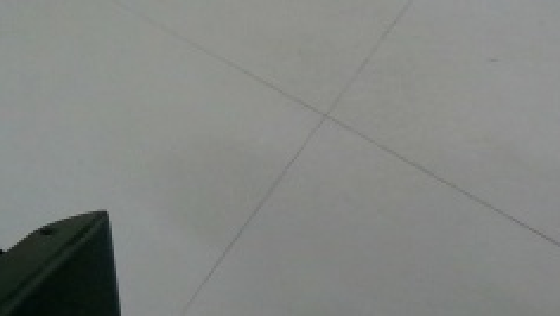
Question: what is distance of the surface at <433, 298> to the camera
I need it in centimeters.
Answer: 16.5 cm

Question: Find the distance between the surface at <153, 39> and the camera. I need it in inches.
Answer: 8.9 in

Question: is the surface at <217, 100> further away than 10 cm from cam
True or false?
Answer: true

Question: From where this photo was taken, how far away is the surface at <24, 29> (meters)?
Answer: 0.240 m

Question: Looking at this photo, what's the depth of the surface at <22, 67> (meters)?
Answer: 0.231 m

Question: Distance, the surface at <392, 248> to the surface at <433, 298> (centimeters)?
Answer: 2.1 cm

